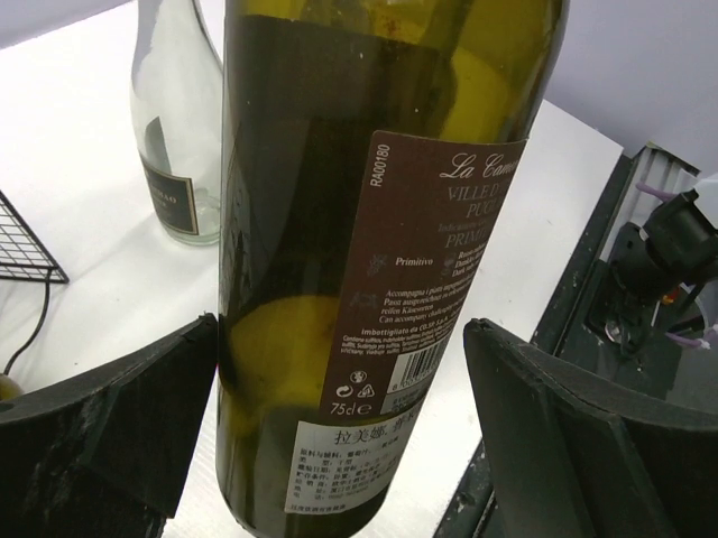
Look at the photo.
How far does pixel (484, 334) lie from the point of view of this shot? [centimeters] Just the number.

12.9

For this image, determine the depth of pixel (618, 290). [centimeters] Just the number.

53.1

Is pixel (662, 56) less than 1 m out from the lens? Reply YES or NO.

YES

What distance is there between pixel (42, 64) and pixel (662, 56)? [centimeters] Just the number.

83.1

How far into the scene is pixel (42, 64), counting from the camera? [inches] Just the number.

20.8

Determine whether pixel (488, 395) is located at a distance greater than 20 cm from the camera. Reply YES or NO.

NO

